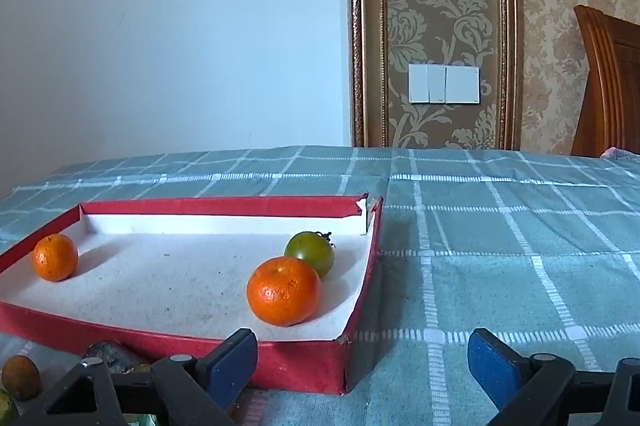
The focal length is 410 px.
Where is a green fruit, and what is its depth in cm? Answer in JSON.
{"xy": [313, 247], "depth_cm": 27.3}
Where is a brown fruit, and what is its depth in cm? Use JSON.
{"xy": [25, 383], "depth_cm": 15.9}
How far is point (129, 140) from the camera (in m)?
0.86
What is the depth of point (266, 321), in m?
0.23
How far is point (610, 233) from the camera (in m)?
0.35
